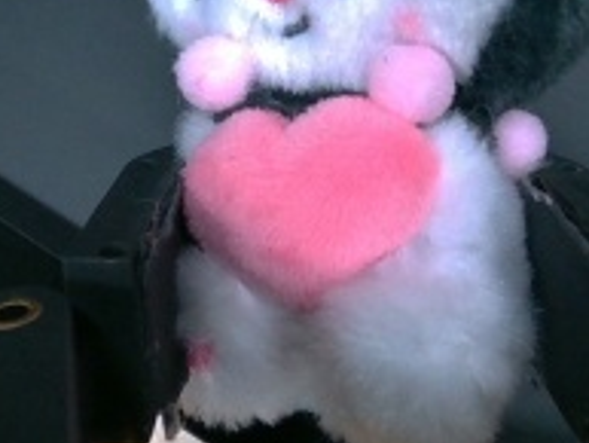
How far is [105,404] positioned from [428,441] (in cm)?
3.7

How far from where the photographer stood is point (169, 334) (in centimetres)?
8.1

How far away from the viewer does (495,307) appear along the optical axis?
7.9 cm

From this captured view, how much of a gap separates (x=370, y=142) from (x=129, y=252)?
0.029 metres

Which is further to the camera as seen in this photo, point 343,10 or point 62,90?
point 62,90

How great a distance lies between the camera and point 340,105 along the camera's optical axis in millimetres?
77

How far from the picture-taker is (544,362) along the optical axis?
0.283 ft

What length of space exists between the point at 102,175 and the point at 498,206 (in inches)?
3.46

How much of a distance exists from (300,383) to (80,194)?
0.079m

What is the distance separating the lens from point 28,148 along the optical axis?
140 millimetres

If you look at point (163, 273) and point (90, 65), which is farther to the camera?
point (90, 65)

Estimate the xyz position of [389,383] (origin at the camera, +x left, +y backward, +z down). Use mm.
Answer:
(-11, -76, 18)

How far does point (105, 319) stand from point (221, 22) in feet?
0.124

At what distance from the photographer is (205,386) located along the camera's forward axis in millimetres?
86

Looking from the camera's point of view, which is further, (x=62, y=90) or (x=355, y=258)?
(x=62, y=90)

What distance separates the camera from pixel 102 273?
71 mm

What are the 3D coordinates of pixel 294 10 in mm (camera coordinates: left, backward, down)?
(0, -77, -25)

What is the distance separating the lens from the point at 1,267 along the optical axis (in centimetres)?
13.2

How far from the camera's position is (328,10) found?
7.5cm

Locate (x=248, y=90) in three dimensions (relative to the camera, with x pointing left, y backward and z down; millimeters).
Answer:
(6, -82, -16)
